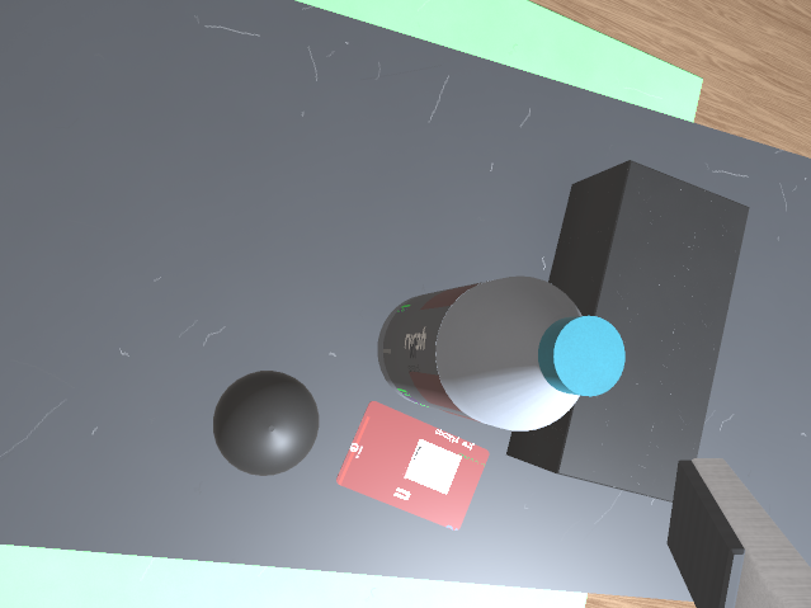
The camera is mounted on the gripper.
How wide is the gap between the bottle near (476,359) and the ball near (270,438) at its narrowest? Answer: 4.7 centimeters
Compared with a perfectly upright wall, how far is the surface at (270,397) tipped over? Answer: 57°
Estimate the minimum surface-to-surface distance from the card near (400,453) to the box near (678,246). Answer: 1.2 centimeters
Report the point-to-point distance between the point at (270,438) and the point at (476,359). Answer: 12.7 centimeters
